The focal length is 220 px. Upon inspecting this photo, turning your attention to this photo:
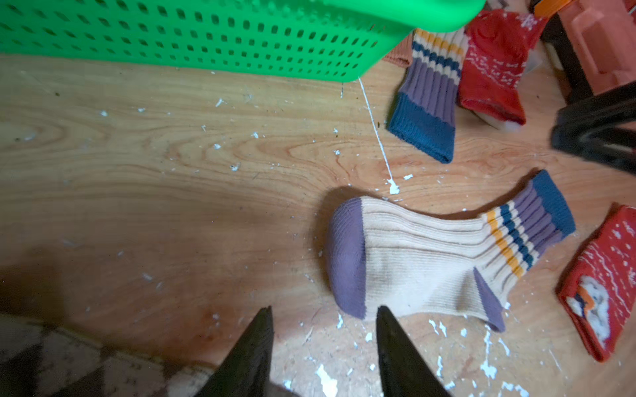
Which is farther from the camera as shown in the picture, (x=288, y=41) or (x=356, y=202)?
(x=356, y=202)

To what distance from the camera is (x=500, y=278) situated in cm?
19.7

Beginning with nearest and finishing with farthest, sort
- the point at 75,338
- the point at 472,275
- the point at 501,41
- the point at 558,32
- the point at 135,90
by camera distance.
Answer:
the point at 75,338 < the point at 135,90 < the point at 472,275 < the point at 501,41 < the point at 558,32

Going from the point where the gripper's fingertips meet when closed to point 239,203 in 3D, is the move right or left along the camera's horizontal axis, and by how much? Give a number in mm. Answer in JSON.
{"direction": "left", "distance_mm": 53}

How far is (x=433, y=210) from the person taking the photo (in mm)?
200

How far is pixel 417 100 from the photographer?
218mm

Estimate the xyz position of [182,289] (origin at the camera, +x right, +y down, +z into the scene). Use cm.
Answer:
(-7.6, 5.0, 12.3)

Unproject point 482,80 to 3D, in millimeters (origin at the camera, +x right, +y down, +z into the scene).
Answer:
(177, -116, 245)

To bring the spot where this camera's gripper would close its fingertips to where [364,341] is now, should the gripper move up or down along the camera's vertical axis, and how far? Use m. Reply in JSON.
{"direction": "down", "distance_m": 0.044}

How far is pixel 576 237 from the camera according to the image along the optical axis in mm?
267

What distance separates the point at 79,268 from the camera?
11.0 centimetres

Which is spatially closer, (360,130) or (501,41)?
(360,130)

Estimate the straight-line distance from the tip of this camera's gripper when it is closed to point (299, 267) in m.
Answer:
0.054

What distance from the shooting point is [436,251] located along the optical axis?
0.182m

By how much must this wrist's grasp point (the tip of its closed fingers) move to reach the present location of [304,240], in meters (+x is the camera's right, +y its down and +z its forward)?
(-0.012, -0.020, 0.058)

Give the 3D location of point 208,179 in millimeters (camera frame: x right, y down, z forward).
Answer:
(-72, -7, 141)

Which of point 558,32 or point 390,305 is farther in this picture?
point 558,32

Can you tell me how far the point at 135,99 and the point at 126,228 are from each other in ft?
0.245

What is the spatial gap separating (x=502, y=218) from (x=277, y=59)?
0.243 metres

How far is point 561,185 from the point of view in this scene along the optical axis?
28.3 centimetres

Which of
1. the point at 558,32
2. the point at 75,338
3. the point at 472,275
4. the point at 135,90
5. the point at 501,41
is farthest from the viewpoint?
the point at 558,32

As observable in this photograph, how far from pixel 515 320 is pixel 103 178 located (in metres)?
0.327

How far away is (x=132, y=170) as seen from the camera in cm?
12.8

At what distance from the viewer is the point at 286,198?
0.511 feet

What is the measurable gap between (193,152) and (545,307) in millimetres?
336

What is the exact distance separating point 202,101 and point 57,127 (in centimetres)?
7.4

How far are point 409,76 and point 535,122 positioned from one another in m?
0.214
